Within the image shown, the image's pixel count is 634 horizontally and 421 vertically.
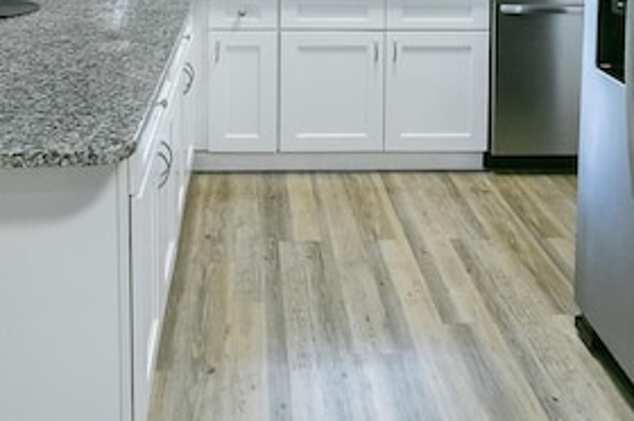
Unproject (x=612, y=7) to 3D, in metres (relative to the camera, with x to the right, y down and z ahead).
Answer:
(0.76, -0.52, 3.03)

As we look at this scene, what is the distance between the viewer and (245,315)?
12.0ft

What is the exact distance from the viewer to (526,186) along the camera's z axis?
530 cm

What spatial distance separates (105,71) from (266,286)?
51.1 inches

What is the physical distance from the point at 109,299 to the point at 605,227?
1395 millimetres

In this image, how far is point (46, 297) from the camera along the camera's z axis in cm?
240

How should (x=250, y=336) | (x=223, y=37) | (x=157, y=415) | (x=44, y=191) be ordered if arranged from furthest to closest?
1. (x=223, y=37)
2. (x=250, y=336)
3. (x=157, y=415)
4. (x=44, y=191)

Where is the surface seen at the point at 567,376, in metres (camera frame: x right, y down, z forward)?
(0.67, 0.44, 3.23)

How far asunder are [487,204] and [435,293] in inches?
47.2

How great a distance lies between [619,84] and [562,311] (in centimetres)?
100

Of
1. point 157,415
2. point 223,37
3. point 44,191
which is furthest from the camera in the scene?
point 223,37

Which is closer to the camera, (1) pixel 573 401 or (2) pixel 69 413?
(2) pixel 69 413

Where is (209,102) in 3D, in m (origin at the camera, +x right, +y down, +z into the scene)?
(-0.50, -0.50, 5.45)

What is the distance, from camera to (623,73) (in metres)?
2.78

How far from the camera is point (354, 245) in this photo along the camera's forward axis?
4409 millimetres

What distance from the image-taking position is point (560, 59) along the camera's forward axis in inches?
213

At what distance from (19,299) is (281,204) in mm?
2619

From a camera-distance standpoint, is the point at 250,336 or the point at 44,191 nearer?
the point at 44,191

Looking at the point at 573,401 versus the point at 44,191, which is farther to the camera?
the point at 573,401

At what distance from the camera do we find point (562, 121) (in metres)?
5.50

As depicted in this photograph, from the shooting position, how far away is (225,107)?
17.9ft

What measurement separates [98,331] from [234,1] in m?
3.14

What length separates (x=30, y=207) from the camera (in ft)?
7.69
